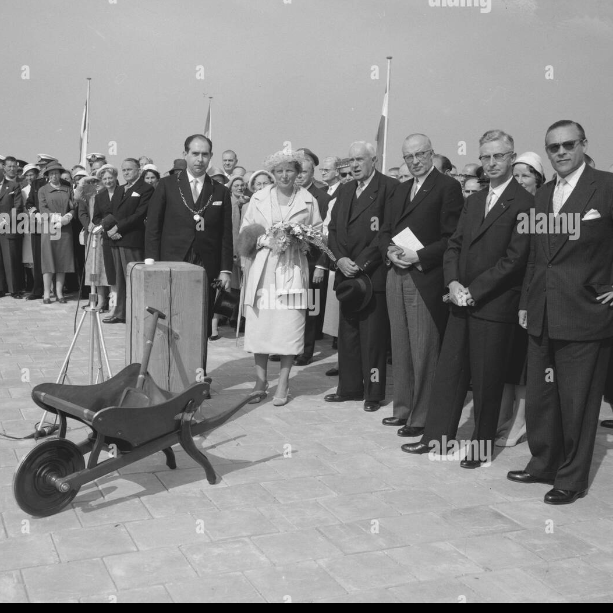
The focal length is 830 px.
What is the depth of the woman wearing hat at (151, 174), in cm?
1214.8
